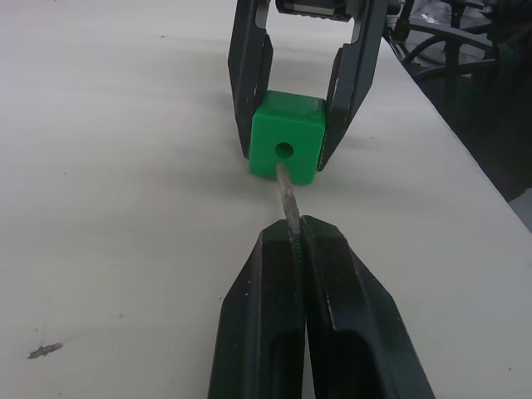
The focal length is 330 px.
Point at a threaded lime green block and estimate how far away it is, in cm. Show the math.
Pixel: (288, 120)
Edges: (252, 131), (322, 143)
Span in pixels = √((322 - 252)² + (143 - 131)²) = 71 px
True span ≈ 2.7 cm
Depth = focal length · true span / span in pixels = 330 · 2.7 / 71 = 12.5 cm
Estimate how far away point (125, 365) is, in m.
0.082
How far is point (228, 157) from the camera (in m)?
0.150
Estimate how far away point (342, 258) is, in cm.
7.3
